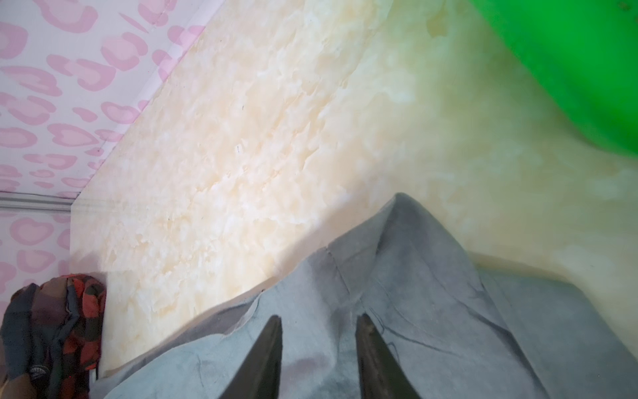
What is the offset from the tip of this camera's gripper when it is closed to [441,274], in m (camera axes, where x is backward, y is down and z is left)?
(-0.047, -0.006, -0.080)

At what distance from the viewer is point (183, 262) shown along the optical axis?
30.6 centimetres

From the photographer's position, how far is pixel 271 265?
22.4 centimetres

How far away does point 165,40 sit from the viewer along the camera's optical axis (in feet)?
1.228

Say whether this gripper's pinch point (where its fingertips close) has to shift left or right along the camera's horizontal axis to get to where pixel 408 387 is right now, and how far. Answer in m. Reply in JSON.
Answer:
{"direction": "right", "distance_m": 0.025}

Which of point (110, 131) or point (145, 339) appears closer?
point (145, 339)

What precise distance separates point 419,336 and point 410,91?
0.164 meters

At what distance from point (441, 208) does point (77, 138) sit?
703 mm

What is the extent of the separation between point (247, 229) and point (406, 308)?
172 mm

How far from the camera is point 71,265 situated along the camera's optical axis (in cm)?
55.4

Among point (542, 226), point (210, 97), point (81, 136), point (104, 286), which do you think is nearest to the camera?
point (542, 226)

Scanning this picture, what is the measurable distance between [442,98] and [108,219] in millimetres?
613

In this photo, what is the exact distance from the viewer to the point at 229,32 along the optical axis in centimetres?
30.6

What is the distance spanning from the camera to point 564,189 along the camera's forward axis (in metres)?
0.124

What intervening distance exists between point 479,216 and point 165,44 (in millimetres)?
502

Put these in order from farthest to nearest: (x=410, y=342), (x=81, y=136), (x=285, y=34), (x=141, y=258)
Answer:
(x=81, y=136)
(x=141, y=258)
(x=285, y=34)
(x=410, y=342)

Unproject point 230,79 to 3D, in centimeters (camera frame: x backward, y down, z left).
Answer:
(-29.4, -15.0, 11.5)

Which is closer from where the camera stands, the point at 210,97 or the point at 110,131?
the point at 210,97

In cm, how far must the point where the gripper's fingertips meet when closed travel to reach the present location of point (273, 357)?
2.3

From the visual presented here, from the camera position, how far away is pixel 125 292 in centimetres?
38.7

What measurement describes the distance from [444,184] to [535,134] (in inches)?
2.13

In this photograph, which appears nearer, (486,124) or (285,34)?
(486,124)

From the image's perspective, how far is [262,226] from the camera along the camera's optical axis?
0.776ft

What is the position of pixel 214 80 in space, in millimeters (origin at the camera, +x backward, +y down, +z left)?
(-313, -157, 145)

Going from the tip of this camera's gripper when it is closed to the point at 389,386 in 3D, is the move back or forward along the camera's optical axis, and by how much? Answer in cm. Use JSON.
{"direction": "back", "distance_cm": 3.5}

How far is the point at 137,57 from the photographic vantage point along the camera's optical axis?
1.256 ft

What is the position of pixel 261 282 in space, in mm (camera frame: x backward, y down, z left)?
(-229, 78, 57)
